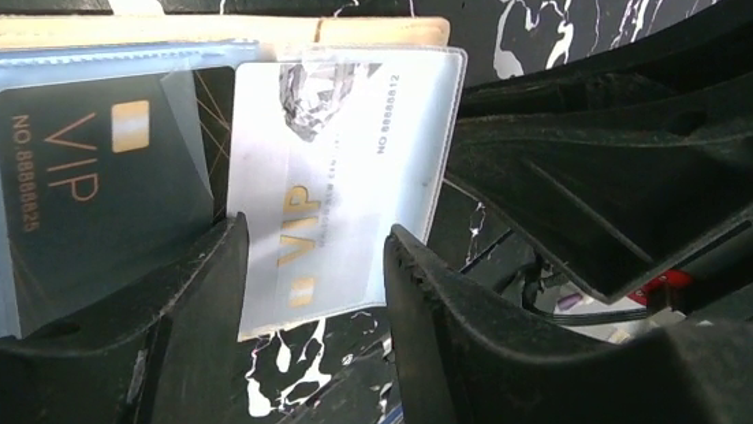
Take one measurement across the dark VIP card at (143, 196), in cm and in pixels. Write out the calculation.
True size ≈ 5.2 cm
Edges: (6, 213), (226, 187)
Size in pixels = √((226 − 6)² + (213 − 187)²) = 222 px
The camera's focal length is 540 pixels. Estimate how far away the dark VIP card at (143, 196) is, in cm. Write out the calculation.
Distance from the camera = focal length × true size / size in pixels = 540 × 5.2 / 222 = 12.6 cm
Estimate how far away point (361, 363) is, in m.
0.246
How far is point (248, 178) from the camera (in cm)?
14.5
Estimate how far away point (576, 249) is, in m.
0.174
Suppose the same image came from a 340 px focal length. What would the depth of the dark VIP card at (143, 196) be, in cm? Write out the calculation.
Distance from the camera = focal length × true size / size in pixels = 340 × 5.2 / 222 = 8.0 cm
